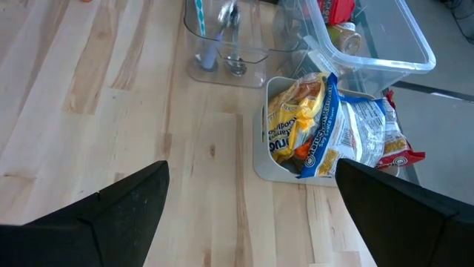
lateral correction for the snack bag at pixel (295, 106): Right
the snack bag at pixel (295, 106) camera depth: 0.310 m
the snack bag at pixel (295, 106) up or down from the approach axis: Down
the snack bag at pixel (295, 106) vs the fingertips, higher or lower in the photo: Higher
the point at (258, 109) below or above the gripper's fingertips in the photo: Above
